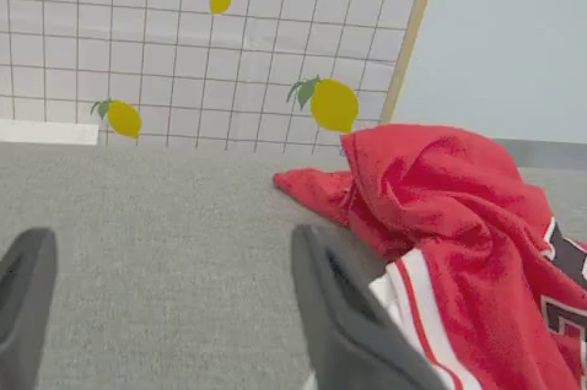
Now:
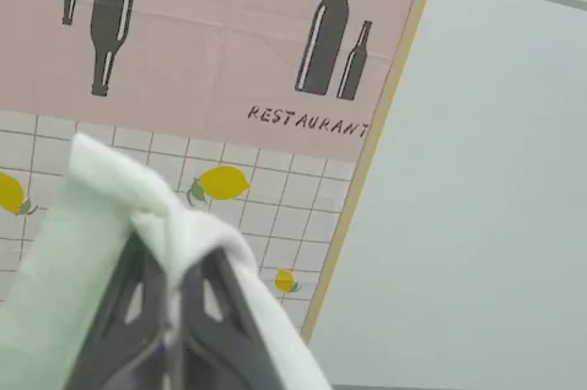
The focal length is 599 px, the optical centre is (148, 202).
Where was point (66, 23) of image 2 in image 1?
out of view
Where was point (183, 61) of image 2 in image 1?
out of view
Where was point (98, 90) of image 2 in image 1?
out of view
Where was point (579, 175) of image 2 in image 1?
out of view
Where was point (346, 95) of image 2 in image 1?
out of view
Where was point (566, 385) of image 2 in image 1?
out of view
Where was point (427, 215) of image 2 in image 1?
out of view
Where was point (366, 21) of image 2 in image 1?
out of view
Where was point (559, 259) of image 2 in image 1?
out of view
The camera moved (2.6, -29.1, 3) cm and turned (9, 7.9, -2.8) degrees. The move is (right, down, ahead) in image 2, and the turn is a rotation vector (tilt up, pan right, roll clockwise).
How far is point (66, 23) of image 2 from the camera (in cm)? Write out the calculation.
Same point in image 1: out of view, so can't triangulate
Depth ≈ 69.9 cm
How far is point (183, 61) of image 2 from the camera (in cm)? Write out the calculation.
Same point in image 1: out of view, so can't triangulate
Depth ≈ 73.7 cm
